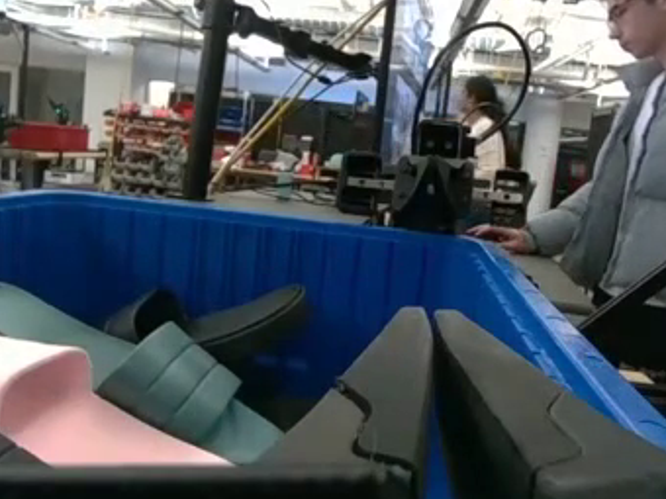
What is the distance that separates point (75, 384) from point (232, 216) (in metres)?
0.246

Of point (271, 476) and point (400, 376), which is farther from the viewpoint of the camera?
point (400, 376)

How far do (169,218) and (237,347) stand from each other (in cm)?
15.7

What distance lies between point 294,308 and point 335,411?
48.3 cm

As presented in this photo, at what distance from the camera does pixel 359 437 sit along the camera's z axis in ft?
0.208

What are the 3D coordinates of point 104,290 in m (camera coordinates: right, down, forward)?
(-0.222, 0.039, 0.636)

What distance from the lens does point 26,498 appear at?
37 mm

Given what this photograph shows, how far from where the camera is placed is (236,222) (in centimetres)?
61.1

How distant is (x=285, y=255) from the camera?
606 millimetres

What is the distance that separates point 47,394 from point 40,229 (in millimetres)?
249

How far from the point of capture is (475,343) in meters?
0.089

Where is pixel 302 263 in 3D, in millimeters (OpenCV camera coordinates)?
(-27, 12, 604)

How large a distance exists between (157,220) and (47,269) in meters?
0.106

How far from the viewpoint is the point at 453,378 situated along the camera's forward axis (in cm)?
8.7

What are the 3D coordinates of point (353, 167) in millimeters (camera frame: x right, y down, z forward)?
(21, -82, 625)

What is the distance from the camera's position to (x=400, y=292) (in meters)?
0.596

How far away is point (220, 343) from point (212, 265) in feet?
0.346

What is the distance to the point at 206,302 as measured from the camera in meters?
0.623

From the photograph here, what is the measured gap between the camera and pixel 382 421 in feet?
0.217
